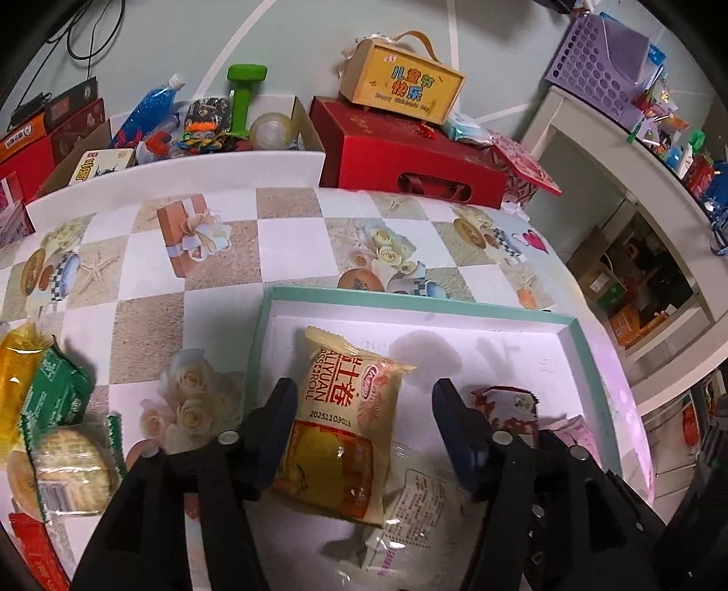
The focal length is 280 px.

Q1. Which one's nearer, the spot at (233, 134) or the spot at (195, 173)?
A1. spot at (195, 173)

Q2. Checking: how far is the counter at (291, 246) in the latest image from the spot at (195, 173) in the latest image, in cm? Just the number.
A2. 14.5

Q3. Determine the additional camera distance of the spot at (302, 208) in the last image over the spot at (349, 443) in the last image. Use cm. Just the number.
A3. 13.1

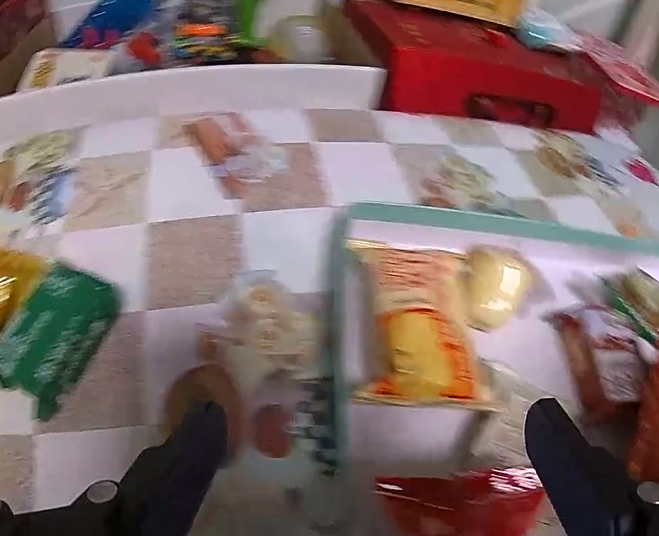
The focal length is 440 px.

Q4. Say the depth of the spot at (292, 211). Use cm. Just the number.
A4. 28.7

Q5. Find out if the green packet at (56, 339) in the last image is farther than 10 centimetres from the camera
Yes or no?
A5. Yes.

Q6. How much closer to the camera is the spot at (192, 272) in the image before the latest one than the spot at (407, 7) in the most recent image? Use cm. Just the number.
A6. 36.4

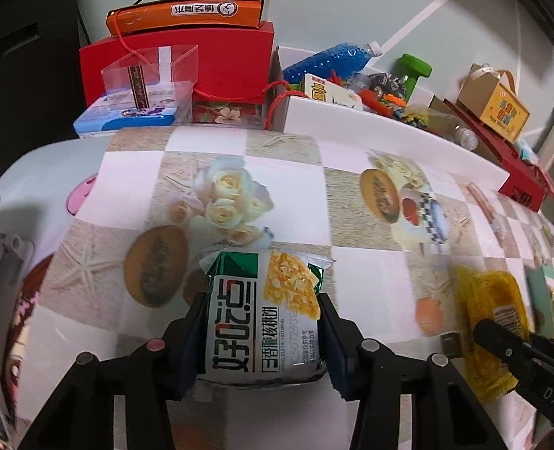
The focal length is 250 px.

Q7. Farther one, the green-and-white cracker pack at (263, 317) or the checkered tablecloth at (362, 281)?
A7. checkered tablecloth

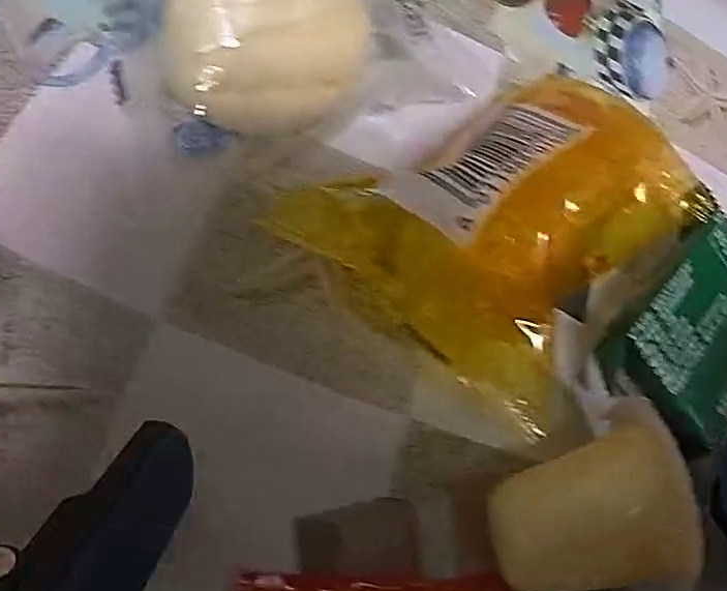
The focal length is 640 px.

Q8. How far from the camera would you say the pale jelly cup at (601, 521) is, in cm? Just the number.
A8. 11.6

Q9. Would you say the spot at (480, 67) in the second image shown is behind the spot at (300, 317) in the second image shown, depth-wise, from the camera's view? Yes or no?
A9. Yes.

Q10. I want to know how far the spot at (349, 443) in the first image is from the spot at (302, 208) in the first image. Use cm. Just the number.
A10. 21.3

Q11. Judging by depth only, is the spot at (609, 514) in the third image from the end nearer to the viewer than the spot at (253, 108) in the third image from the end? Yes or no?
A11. Yes.

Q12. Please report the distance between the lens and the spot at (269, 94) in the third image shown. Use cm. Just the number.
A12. 32.6

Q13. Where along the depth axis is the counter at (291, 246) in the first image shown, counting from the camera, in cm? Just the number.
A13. 22.4

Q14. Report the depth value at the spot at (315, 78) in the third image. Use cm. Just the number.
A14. 32.4

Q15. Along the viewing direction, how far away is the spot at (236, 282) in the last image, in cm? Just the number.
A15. 15.0

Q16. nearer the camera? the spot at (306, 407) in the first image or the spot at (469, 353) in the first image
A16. spot at (306, 407) in the first image

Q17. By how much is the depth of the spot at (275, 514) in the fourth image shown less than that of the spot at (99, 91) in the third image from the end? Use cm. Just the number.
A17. 18.8

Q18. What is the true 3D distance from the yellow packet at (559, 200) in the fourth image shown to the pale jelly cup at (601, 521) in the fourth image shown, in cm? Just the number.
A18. 6.9

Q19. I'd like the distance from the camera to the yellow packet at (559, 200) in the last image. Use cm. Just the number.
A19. 13.2

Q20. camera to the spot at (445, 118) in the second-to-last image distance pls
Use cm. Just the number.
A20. 37.7

